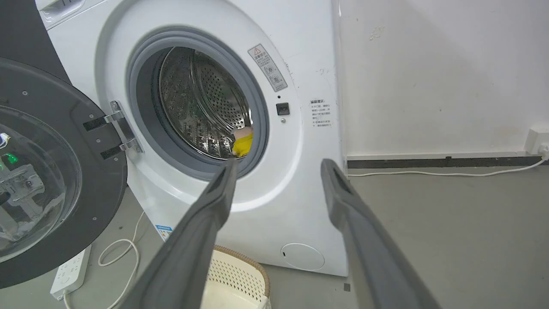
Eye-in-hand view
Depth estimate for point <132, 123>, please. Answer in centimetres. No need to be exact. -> It's roughly 51 centimeters from the lens.
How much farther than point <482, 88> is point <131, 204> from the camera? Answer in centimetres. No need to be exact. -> The gap is 41 centimeters.
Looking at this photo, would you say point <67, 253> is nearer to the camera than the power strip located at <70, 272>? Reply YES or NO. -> YES
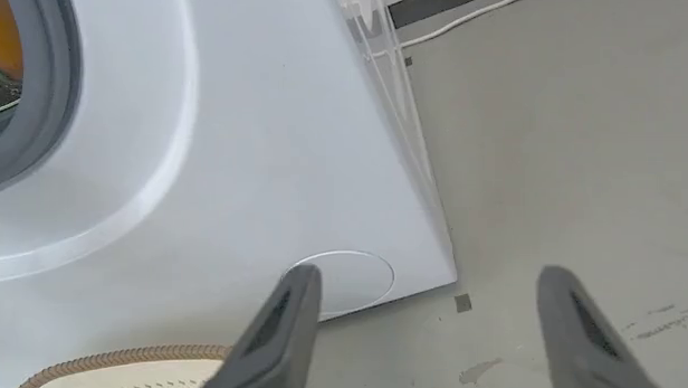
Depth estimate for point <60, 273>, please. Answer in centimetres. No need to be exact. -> It's roughly 49 centimeters from the lens.
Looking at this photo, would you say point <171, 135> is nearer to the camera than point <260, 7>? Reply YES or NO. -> NO
